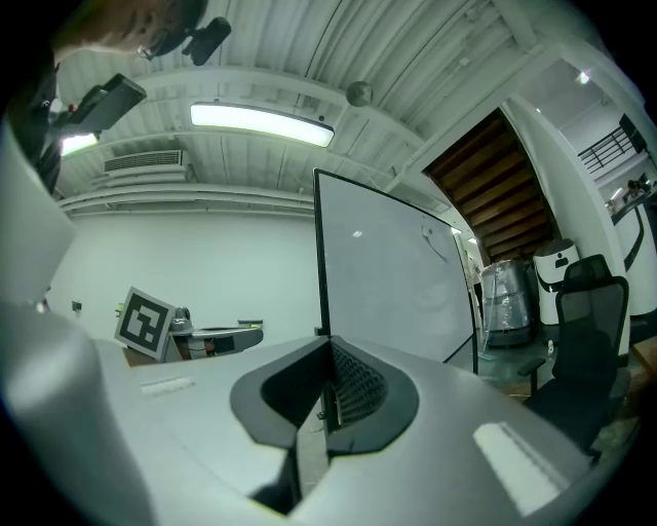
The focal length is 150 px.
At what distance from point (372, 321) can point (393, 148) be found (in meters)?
2.000

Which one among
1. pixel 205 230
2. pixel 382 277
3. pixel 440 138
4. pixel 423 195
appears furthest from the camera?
pixel 423 195

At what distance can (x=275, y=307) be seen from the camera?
73.05 inches

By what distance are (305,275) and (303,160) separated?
149.6 cm

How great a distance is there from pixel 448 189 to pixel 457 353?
2.050 m

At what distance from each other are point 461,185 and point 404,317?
219.2 cm

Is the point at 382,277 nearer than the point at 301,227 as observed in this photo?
Yes

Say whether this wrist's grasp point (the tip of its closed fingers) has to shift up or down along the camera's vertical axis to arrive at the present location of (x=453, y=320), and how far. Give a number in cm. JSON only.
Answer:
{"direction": "down", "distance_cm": 29.5}

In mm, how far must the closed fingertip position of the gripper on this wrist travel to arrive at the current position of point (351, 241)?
468

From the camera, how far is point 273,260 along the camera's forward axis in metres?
2.025

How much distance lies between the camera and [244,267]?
1.849 meters

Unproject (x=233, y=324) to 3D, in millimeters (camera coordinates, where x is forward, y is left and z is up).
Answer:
(1600, 1149, -755)

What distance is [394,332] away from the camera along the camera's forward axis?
0.525 m

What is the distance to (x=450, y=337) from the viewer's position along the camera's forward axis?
26.92 inches

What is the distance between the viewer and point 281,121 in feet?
3.066

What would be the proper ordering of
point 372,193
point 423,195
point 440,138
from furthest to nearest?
point 423,195 > point 440,138 > point 372,193

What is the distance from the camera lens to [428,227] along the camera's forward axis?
86.0 cm

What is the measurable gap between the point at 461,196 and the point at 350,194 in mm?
2054

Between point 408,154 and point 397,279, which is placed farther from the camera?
point 408,154

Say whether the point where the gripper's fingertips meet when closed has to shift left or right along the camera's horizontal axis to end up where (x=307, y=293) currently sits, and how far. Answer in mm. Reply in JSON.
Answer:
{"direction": "left", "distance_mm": 300}

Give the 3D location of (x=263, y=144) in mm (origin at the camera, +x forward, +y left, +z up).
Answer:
(1385, 729, 1276)

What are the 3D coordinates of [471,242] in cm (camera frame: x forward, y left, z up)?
(285.8, -330.3, 41.7)

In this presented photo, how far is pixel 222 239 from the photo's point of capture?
1.824 m

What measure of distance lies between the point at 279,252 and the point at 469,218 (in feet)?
9.415

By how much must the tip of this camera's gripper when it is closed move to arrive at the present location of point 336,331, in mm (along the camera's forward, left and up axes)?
(324, -25, -153)

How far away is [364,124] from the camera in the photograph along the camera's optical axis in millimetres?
1290

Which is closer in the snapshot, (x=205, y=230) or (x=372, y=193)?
(x=372, y=193)
